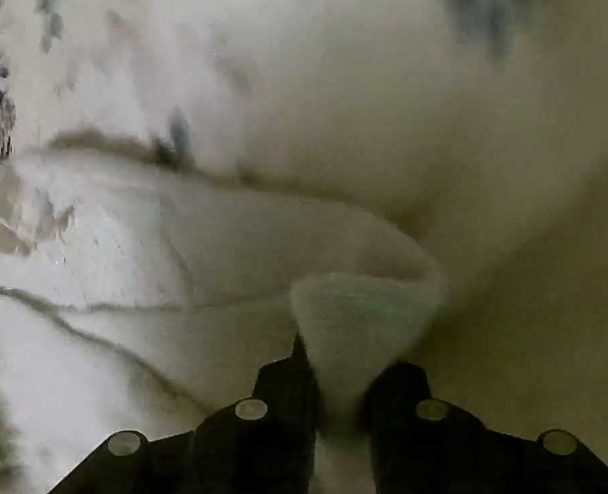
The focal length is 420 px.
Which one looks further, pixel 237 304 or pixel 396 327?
pixel 237 304

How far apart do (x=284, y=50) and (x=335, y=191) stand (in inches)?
2.13

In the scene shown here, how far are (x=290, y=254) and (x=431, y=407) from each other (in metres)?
0.075

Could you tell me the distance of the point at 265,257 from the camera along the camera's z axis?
0.148 m

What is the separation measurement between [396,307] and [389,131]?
5.3cm

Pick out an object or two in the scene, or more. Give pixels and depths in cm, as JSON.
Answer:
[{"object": "white garment", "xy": [363, 311], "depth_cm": 10.5}]

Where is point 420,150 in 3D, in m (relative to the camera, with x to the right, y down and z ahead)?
(0.034, -0.028, 0.116)

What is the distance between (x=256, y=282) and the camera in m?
0.150

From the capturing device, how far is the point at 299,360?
0.334 feet

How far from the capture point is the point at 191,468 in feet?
0.225

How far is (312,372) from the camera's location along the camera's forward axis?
9.7 cm

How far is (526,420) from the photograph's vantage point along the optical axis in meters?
0.104

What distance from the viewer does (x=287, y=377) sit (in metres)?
0.096

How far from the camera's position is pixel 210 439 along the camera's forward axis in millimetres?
76

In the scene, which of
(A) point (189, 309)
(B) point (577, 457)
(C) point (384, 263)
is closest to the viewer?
(B) point (577, 457)

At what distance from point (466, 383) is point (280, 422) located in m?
0.064

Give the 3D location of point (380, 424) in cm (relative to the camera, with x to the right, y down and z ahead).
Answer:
(1.6, 3.8, 8.2)

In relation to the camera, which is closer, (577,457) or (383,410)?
(577,457)
